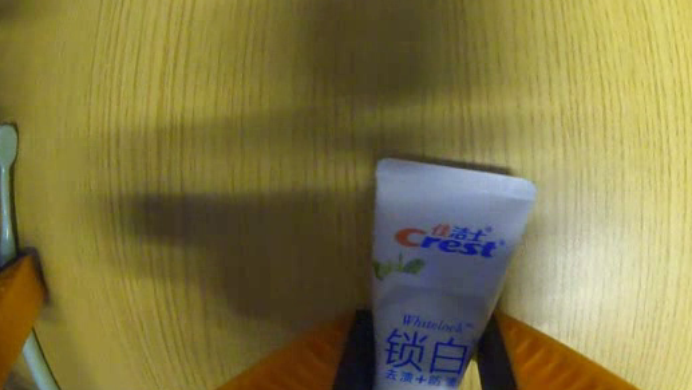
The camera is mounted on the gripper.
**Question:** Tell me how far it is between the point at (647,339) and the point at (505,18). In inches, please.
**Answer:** Approx. 6.0 in

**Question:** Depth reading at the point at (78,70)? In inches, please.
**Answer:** Approx. 6.5 in

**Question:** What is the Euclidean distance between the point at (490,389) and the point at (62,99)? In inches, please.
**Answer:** Approx. 8.5 in

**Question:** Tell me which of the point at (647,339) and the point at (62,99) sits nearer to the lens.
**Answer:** The point at (647,339)

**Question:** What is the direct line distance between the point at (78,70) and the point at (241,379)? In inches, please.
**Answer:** Approx. 6.4 in

